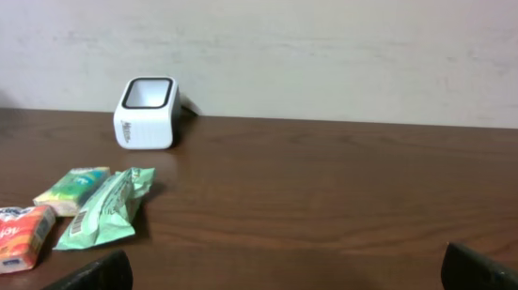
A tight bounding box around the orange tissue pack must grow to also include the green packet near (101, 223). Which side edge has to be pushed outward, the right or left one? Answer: right
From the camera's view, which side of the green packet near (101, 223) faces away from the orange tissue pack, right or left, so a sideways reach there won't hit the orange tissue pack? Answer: right
